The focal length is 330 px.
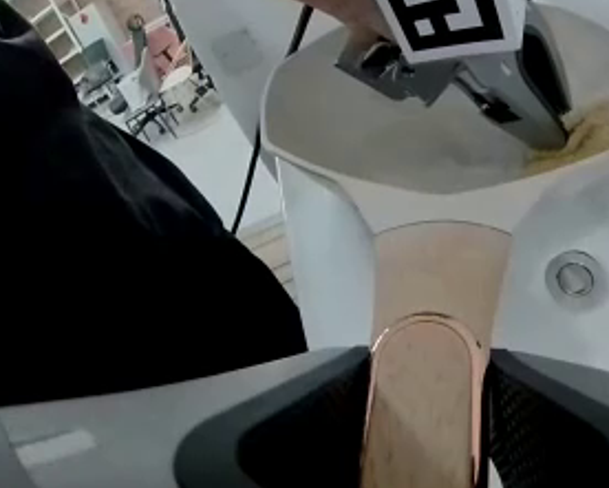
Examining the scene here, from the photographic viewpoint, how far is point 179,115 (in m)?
3.04

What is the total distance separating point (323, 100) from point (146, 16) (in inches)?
138.97

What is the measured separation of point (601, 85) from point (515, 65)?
11.4 centimetres

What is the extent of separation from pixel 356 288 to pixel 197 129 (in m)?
2.94

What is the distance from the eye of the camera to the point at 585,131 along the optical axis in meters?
0.17

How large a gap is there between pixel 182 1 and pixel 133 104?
9.384ft

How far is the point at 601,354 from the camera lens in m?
0.19

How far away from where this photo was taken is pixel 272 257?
156.5 centimetres

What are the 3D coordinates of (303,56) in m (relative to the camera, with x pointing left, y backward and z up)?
(0.009, -0.263, 0.156)

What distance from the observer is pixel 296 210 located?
26.9cm

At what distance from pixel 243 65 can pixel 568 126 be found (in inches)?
16.10

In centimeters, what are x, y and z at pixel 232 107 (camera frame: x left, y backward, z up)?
(11.1, -47.8, 19.1)

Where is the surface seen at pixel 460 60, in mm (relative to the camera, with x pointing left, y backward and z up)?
(-77, -146, 98)

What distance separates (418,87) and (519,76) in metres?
0.07

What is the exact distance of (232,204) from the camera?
197.5 cm

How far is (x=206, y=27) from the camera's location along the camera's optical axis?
39.8 cm

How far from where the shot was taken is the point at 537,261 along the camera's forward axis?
10.08 inches

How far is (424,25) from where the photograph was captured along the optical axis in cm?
13.0
